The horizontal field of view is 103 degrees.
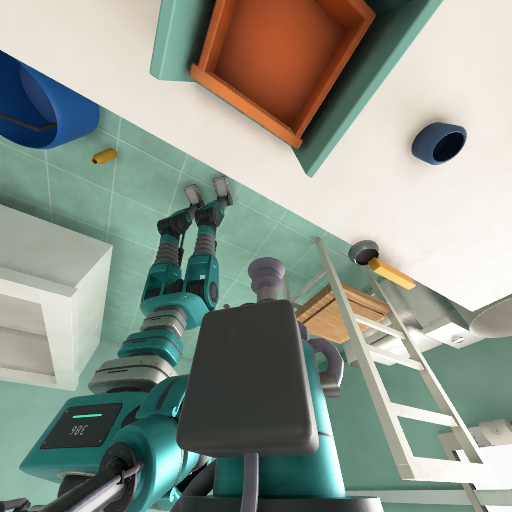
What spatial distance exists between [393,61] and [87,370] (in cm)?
332.4

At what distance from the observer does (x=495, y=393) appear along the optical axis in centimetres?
152.7

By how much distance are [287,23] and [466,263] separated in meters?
0.64

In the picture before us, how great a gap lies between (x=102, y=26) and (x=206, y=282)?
60.8 cm

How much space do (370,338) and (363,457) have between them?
145.5cm

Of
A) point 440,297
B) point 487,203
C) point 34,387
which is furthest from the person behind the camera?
point 34,387

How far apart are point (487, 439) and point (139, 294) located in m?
2.99

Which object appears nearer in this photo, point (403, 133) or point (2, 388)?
point (403, 133)

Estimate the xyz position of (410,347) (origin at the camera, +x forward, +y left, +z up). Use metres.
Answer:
(1.146, -0.878, -0.520)

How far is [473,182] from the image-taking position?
14.97 inches

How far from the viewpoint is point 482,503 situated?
137.3cm

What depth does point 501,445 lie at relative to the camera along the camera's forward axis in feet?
4.59

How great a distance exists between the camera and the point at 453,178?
37.6 cm

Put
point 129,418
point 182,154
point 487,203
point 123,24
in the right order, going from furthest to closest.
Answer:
point 182,154
point 487,203
point 129,418
point 123,24

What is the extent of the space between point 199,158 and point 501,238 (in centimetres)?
68.4

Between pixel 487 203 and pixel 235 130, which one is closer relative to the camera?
pixel 235 130

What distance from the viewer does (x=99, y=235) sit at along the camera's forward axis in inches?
61.23

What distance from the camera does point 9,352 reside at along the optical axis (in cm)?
185.9

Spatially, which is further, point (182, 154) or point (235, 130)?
point (182, 154)

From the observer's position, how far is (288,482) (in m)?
0.05

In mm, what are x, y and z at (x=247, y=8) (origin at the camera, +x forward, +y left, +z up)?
(225, 9, 276)

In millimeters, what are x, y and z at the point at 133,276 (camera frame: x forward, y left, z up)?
(1847, 1122, -188)

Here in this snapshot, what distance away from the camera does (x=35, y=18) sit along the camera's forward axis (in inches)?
9.92
